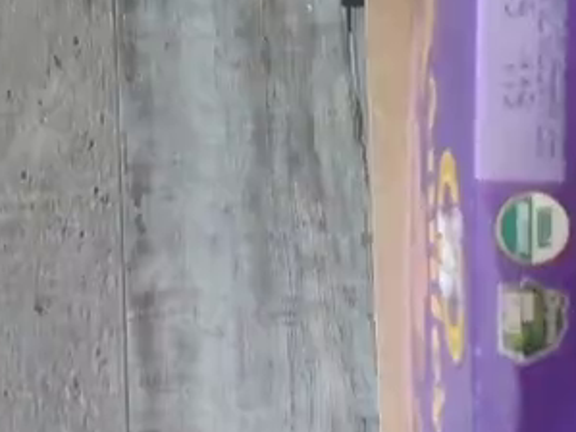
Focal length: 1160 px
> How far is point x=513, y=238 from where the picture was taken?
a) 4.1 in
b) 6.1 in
b) 6.1 in
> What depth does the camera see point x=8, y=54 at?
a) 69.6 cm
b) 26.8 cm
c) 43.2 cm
c) 43.2 cm
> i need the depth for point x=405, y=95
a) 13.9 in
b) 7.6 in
a) 13.9 in
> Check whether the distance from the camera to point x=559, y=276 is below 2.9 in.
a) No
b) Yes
a) No
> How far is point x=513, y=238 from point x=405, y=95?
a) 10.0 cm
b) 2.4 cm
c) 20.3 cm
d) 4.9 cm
c) 20.3 cm
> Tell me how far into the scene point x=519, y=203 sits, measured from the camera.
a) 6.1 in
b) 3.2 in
a) 6.1 in
